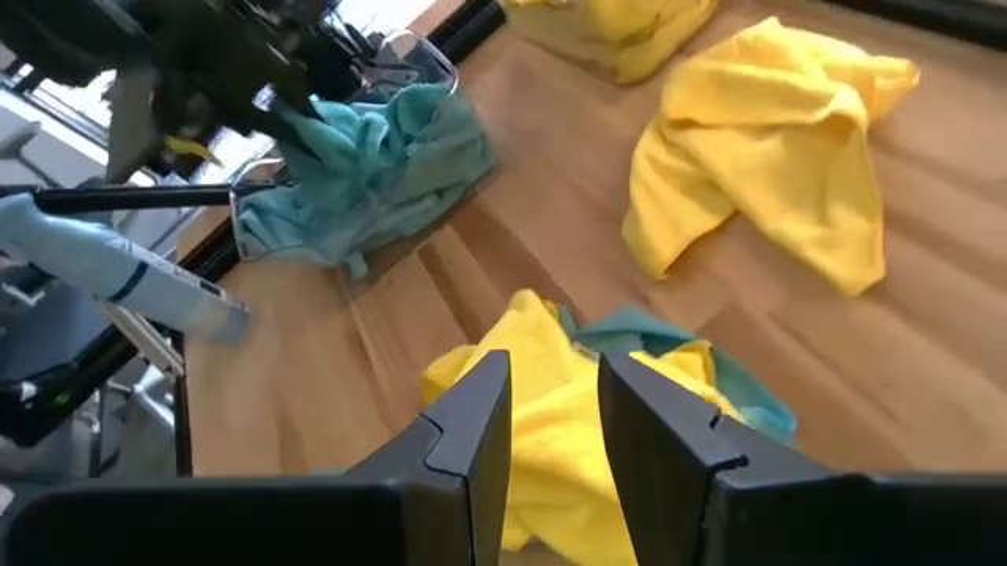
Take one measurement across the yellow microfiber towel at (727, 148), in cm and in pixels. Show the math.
True size ~ 16.2 cm
Edge pixels: (643, 134), (873, 175)
Apparent size = sqrt((873 - 643)**2 + (175 - 134)**2) = 234 px
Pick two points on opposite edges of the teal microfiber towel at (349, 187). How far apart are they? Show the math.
True size ~ 25.1 cm
Edge pixels: (236, 206), (494, 163)
Apparent size = sqrt((494 - 236)**2 + (206 - 163)**2) = 262 px
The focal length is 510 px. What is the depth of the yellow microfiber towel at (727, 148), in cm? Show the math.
Depth = focal length * true size / apparent size = 510 * 16.2 / 234 = 35.3 cm
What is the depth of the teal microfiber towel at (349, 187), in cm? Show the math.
Depth = focal length * true size / apparent size = 510 * 25.1 / 262 = 48.9 cm
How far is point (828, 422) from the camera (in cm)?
28.2
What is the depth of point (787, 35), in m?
0.395
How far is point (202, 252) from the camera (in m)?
0.688
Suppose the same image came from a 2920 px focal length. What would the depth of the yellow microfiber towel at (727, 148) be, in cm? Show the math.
Depth = focal length * true size / apparent size = 2920 * 16.2 / 234 = 202.2 cm
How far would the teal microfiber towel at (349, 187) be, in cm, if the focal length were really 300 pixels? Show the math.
Depth = focal length * true size / apparent size = 300 * 25.1 / 262 = 28.7 cm
